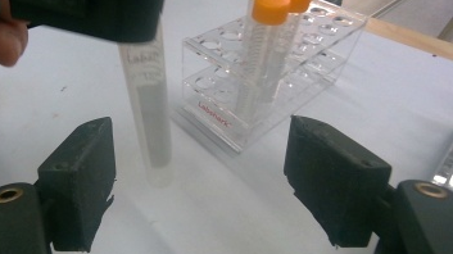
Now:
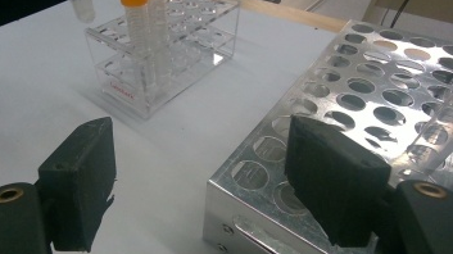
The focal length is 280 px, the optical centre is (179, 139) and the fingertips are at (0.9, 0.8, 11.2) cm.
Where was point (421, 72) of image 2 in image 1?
out of view
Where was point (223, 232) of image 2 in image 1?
out of view
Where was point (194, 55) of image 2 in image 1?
[303, 82]
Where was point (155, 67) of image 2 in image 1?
[264, 95]
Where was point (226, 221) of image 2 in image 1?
out of view
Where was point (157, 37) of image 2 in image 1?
[276, 62]
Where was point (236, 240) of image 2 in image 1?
out of view
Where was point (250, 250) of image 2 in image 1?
out of view
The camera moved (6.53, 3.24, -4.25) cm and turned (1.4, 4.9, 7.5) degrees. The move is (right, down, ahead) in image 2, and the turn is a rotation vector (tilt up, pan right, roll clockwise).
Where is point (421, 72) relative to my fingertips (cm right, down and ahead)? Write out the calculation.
Match in image 1: out of view, so can't triangulate
Estimated depth ≈ 20.5 cm
Right of the camera ≈ 17.9 cm
Down from the camera ≈ -5.0 cm
Offset = (right, down, depth) - fingertips = (17.9, -5.0, 20.5) - (0.9, 0.8, 11.2) = (17.0, -5.8, 9.3) cm
Is that point where the fingertips would close? no
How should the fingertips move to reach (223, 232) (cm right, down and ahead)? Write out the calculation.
Match in image 1: out of view, so can't triangulate
Estimated depth ≈ 17.1 cm
Right of the camera = (x - centre x) · depth / focal length = (223 - 179) · 17.1 / 280 = 2.7 cm
Down from the camera = (y - centre y) · depth / focal length = (232 - 139) · 17.1 / 280 = 5.7 cm
Offset = (right, down, depth) - fingertips = (2.7, 5.7, 17.1) - (0.9, 0.8, 11.2) = (1.8, 4.9, 5.9) cm
Is that point where the fingertips would close? no
